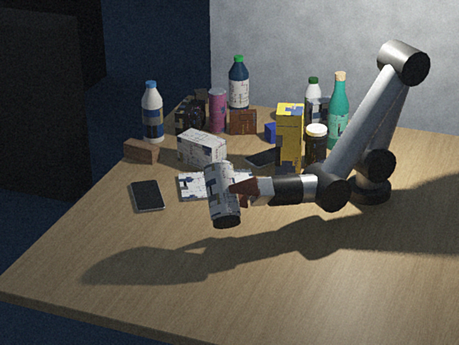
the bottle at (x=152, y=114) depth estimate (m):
2.55
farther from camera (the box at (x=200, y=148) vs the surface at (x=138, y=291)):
box at (x=200, y=148)
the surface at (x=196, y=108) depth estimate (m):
2.62
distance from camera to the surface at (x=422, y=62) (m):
2.14
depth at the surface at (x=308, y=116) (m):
2.65
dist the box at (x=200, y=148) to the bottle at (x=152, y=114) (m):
0.22
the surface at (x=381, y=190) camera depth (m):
2.26
